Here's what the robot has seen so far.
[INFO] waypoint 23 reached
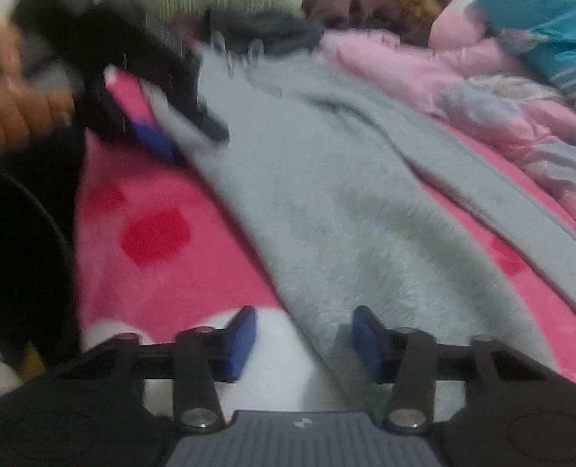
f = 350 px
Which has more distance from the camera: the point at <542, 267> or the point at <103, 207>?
the point at <542, 267>
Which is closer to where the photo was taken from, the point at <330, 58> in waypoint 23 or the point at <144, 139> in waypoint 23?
the point at <144, 139> in waypoint 23
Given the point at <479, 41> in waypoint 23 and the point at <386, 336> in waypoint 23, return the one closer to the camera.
the point at <386, 336> in waypoint 23
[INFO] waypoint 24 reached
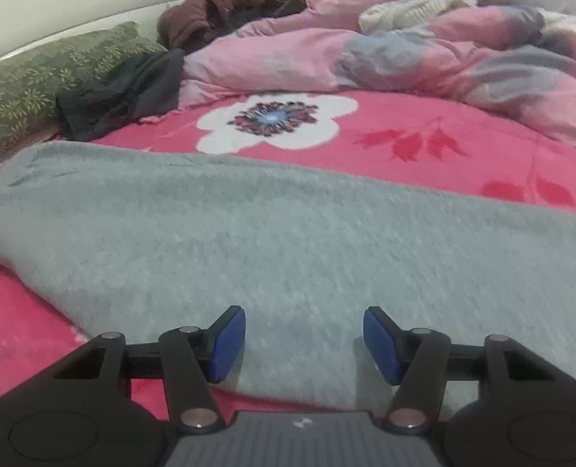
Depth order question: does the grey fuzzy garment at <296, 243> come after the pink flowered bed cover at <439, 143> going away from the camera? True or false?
false
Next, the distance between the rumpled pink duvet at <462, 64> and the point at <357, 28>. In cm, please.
27 cm
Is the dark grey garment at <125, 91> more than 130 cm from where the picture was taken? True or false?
false
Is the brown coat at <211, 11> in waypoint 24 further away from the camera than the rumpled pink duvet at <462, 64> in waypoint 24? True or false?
true
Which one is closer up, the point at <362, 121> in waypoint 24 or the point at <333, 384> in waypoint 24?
the point at <333, 384> in waypoint 24
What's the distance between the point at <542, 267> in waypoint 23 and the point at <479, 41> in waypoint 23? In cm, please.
69 cm
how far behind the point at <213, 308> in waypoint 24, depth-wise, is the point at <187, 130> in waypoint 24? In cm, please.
30 cm
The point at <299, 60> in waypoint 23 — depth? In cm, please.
64 cm
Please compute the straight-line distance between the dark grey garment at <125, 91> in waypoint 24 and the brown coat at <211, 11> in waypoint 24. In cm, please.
42 cm
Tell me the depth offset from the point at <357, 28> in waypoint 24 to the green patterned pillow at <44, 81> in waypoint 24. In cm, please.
-14 cm
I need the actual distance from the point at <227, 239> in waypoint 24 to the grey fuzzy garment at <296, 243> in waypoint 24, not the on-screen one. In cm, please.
5 cm
